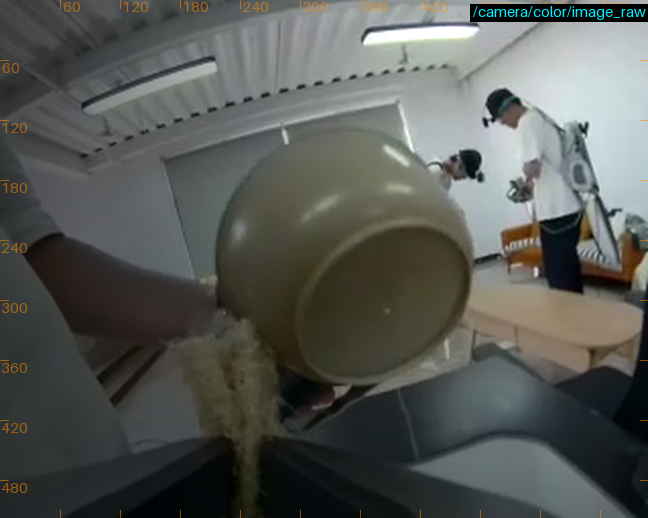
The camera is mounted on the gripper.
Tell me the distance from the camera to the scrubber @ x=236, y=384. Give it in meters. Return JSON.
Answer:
{"answer_m": 0.10}
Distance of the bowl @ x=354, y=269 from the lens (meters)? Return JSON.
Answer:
{"answer_m": 0.09}
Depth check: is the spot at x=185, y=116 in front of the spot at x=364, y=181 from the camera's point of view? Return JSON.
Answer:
{"answer": false}
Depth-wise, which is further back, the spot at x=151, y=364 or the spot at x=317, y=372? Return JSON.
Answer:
{"answer": "spot at x=151, y=364"}
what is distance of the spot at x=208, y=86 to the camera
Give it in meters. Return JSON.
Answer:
{"answer_m": 3.09}
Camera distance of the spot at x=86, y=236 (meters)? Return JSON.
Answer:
{"answer_m": 3.47}
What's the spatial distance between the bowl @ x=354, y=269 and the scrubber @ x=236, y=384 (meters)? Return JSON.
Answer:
{"answer_m": 0.06}
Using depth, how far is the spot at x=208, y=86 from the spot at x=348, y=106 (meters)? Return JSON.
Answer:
{"answer_m": 1.86}
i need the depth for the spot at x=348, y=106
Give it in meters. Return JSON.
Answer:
{"answer_m": 4.03}
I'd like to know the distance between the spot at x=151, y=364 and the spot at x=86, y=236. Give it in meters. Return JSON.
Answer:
{"answer_m": 2.17}
